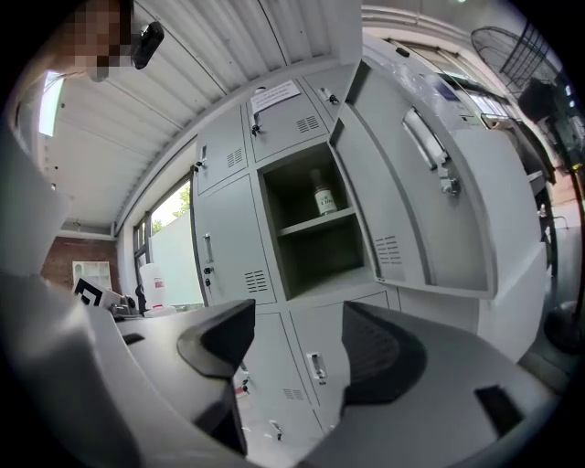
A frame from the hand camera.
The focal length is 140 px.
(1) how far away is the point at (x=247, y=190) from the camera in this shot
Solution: Somewhere near 16.9 inches.
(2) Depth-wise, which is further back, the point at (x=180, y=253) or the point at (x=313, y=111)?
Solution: The point at (x=180, y=253) is the more distant one.
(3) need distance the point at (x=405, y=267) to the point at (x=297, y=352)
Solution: Estimated: 14.5 inches.
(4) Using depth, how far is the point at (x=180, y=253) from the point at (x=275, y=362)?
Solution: Looks like 75.3 inches.
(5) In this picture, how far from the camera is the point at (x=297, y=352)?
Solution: Close to 13.1 inches.
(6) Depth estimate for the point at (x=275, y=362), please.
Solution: Looks like 13.7 inches.
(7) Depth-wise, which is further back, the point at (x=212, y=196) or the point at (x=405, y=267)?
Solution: The farther one is the point at (x=212, y=196).
